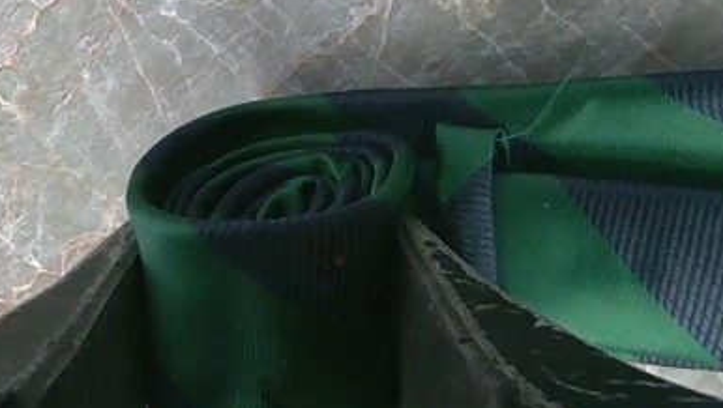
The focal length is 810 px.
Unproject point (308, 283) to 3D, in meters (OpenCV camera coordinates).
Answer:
(-0.008, 0.012, 0.124)

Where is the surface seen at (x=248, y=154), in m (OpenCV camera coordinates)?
(-0.022, -0.010, 0.153)

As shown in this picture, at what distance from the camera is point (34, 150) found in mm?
217

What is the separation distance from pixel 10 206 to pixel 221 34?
95 mm

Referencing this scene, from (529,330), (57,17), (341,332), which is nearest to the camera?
(529,330)

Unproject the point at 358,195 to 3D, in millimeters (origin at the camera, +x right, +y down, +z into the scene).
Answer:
(-1, -2, 143)

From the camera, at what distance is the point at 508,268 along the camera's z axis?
0.526 ft

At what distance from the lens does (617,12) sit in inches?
5.84

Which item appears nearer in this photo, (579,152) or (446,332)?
(446,332)

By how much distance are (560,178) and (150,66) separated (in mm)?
100

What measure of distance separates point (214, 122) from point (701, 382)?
108mm

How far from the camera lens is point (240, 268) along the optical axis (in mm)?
121

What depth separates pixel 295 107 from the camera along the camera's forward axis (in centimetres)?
16.4

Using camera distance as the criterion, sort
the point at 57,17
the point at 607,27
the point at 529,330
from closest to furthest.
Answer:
the point at 529,330 < the point at 607,27 < the point at 57,17

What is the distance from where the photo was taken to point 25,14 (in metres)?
0.20

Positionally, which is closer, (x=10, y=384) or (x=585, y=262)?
(x=10, y=384)

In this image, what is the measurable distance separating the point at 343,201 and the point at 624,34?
0.196ft

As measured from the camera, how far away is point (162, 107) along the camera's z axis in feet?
0.64

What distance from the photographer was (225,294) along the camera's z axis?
0.12 m

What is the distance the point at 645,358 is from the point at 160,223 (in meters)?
0.09

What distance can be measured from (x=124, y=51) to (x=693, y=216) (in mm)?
131

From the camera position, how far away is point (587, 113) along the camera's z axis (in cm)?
14.9

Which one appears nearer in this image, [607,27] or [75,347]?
[75,347]
